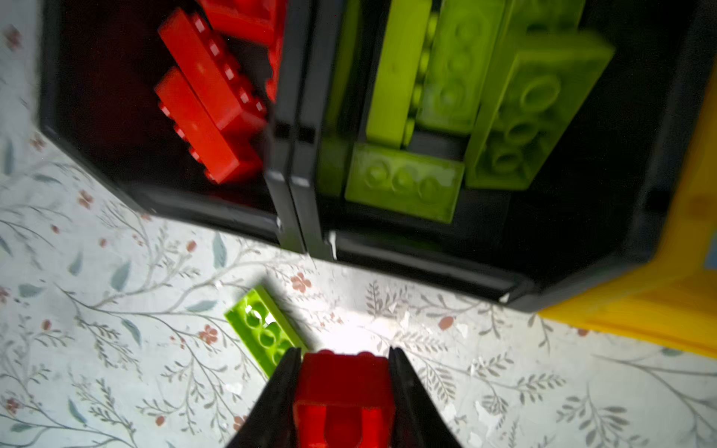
Operator: Which is further off, pixel (171, 378) or the red brick at pixel (341, 392)?
Robot: pixel (171, 378)
Operator: What distance is pixel (462, 333) from the camera at? Report lengths in cm.
Robot: 16.6
Operator: What's the camera's distance to pixel (467, 380)? Report lengths in cm.
Robot: 16.7
Operator: Pixel (125, 140) is less than 30 cm from camera, true?
Robot: yes
Operator: In this picture, how far from the camera is pixel (188, 396)? Report lengths in cm.
Robot: 20.5
Operator: Range to pixel (52, 412)? Report lengths in cm.
Robot: 22.8
